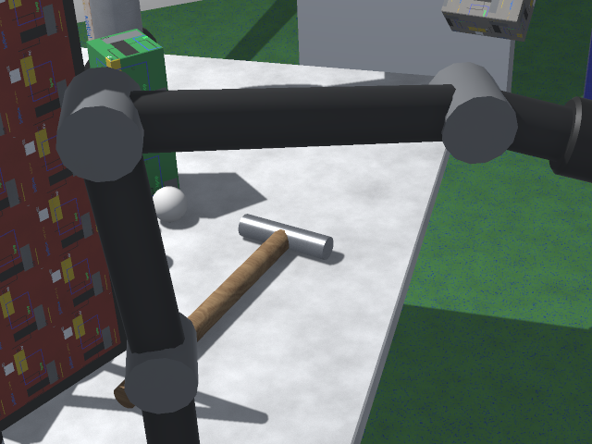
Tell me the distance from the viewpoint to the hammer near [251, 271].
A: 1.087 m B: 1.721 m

A

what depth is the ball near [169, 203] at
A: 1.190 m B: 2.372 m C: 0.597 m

A

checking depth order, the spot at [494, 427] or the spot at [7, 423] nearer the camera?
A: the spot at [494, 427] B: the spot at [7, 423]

B

